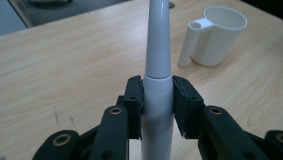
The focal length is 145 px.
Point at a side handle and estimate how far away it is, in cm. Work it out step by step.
Position in the image: (189, 43)
Opposite edges: (180, 54), (205, 18)
Size in pixels = √((205 - 180)² + (54 - 18)²) = 44 px
Actual size ≈ 7.5 cm
Depth = focal length × actual size / size in pixels = 145 × 7.5 / 44 = 24.7 cm
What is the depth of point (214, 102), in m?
0.262
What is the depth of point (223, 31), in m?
0.239
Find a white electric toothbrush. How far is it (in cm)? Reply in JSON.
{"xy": [158, 67], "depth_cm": 8.6}
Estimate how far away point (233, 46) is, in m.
0.358
